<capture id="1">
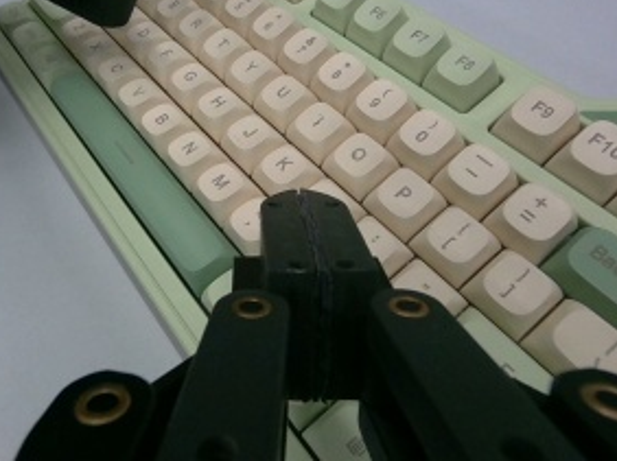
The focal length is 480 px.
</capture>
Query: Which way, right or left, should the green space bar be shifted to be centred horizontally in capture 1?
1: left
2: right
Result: 2: right
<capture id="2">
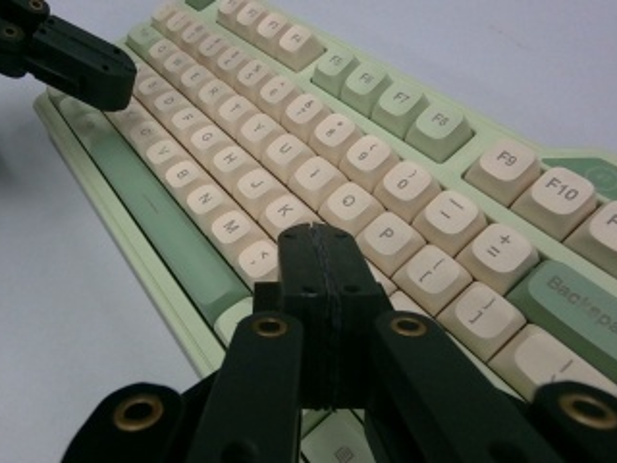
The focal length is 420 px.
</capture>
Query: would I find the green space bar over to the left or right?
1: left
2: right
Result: 1: left
